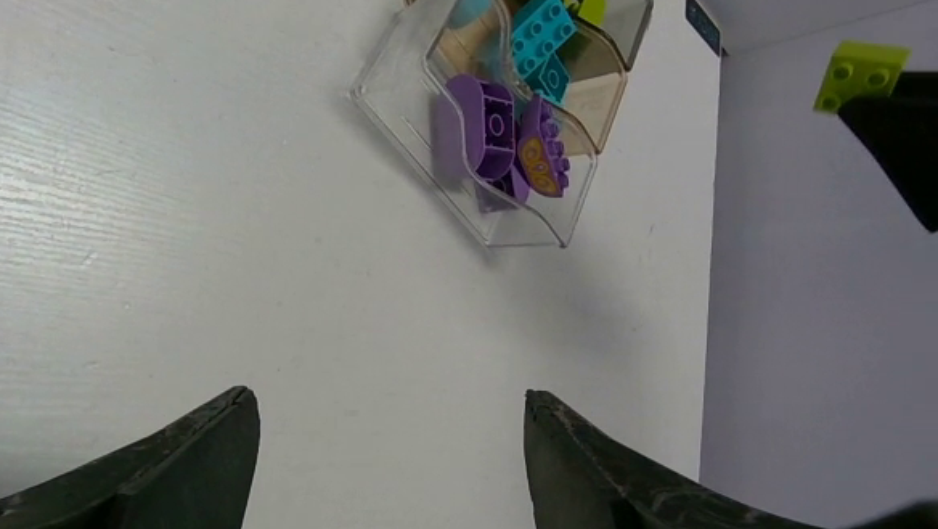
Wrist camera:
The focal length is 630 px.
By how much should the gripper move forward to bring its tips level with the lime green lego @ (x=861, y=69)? 22.7 cm
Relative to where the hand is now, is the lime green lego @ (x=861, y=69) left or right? right
